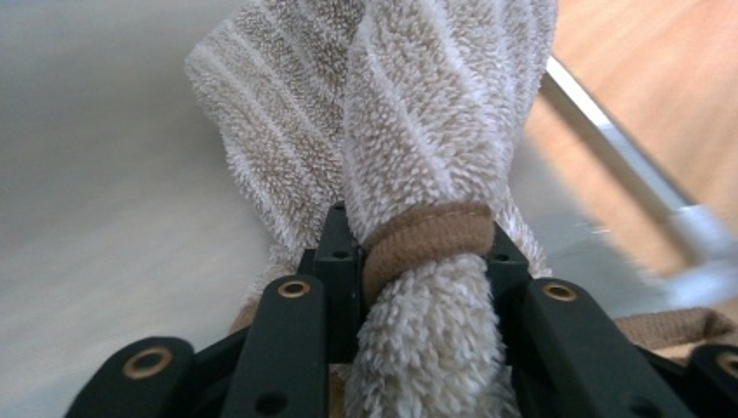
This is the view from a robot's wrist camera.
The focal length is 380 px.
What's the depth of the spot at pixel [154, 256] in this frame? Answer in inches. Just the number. 4.8
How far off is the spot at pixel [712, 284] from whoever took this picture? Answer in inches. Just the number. 4.4
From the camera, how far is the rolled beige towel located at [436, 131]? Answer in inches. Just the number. 3.3
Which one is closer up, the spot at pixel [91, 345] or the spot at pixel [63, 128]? spot at pixel [91, 345]
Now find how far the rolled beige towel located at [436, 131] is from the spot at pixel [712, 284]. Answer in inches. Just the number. 3.9
